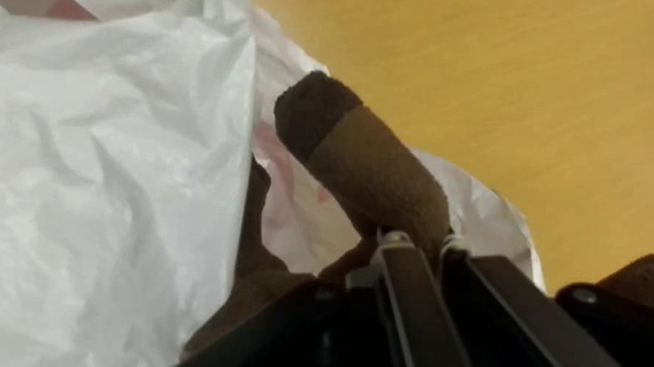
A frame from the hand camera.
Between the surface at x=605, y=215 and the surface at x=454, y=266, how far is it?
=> 63.1 cm
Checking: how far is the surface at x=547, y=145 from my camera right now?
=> 61.9 cm
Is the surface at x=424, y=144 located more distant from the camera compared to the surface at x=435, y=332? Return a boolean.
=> True
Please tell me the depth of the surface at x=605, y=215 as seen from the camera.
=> 68.7 cm
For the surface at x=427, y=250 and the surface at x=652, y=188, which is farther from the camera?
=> The surface at x=652, y=188
